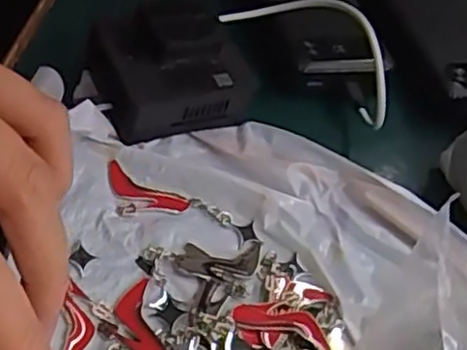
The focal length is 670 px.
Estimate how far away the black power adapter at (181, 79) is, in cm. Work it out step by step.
Opposite edges: (87, 71), (252, 71)
True size ≈ 9.1 cm
Apparent size = 252 − 87 = 165 px
Depth = focal length × true size ÷ apparent size = 670 × 9.1 ÷ 165 = 37.0 cm
